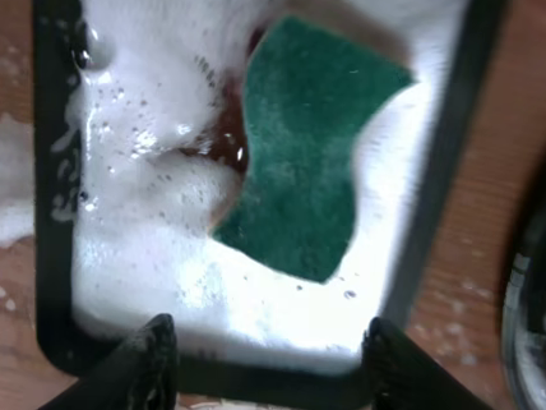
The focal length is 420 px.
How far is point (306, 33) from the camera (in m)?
0.18
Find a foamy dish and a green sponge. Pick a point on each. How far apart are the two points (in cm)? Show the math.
Foamy dish: at (51, 216), depth ≈ 21.4 cm
Green sponge: at (305, 152), depth ≈ 19.3 cm
Offset across the image ≈ 13.3 cm
Depth offset = 21.4 − 19.3 = 2.1 cm
Distance = √(offset across the image² + depth offset²) = √(13.3² + 2.1²) = 13.5 cm
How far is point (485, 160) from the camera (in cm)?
22.5
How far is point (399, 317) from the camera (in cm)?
23.0
